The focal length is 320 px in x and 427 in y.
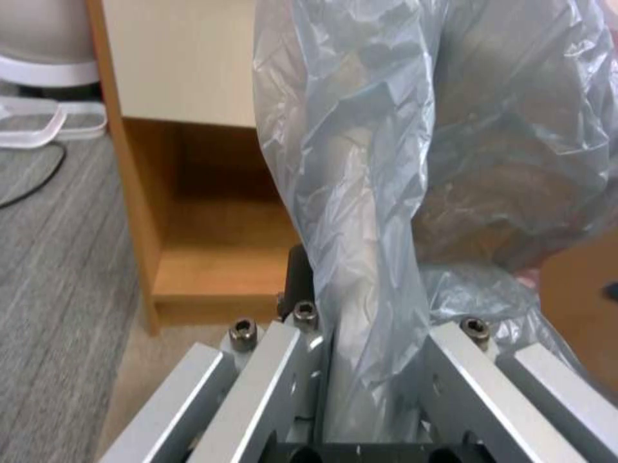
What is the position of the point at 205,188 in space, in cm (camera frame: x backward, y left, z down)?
(-63.6, 21.2, -6.6)

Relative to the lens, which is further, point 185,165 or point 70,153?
point 70,153

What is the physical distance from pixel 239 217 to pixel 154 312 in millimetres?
195

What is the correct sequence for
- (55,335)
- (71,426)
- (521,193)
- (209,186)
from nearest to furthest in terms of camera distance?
(521,193) → (71,426) → (55,335) → (209,186)

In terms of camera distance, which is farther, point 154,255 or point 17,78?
point 17,78

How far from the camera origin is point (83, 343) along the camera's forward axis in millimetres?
466

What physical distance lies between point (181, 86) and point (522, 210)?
12.16 inches

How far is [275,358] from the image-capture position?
3.20 inches

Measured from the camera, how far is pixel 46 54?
2.650 feet

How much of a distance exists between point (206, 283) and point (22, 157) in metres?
0.582

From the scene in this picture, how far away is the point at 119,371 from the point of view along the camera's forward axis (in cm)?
44.8

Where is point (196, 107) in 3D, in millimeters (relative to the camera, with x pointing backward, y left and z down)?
(-335, 121, -99)

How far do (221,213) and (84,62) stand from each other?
62.1cm

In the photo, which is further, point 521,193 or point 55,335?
point 55,335

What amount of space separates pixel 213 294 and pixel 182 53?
260 mm

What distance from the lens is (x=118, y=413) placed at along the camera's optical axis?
1.352 feet

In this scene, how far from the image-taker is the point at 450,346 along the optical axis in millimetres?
82

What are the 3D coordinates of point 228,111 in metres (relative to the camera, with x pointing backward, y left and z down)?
(-0.343, 0.090, -0.098)

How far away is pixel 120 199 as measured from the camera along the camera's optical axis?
0.686 meters

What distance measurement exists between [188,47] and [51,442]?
1.276 ft

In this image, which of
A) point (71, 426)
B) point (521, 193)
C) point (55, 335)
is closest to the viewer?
point (521, 193)

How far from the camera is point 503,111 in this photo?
0.129 m

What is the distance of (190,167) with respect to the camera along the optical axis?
0.671 metres
